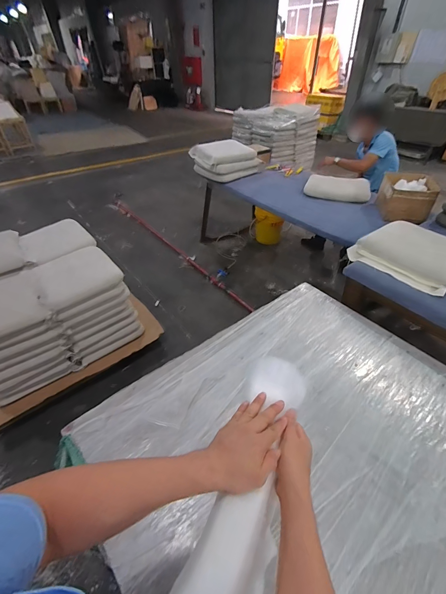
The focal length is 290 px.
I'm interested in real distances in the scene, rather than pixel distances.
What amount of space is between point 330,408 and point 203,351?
0.498m

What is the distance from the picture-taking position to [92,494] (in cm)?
36.1

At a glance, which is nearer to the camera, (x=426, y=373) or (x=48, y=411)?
(x=426, y=373)

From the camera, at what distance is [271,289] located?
244.8 cm

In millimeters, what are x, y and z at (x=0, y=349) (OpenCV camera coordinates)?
(-1071, 255, 1387)

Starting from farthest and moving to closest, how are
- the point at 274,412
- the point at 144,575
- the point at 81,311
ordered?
the point at 81,311, the point at 144,575, the point at 274,412

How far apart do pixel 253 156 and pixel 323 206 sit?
809 millimetres

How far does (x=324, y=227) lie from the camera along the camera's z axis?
177.4cm

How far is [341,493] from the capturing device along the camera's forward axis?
0.772 m

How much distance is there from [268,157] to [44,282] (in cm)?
205.4

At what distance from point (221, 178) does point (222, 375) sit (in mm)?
1642

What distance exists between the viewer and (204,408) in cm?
97.5

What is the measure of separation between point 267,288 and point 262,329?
50.77 inches

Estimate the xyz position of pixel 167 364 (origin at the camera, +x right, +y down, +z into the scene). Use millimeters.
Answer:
(-210, 258, 1100)

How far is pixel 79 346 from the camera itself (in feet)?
5.386

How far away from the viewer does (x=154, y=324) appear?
1894 millimetres

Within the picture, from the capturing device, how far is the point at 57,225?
75.51 inches

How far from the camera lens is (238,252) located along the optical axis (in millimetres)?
2844

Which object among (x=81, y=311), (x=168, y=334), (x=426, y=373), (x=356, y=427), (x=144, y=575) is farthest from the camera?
(x=168, y=334)

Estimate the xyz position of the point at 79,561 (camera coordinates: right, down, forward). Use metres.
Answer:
(-0.580, 1.068, 1.162)

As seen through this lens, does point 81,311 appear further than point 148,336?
No

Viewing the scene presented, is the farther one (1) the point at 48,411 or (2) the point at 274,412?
(1) the point at 48,411

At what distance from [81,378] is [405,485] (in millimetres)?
1628
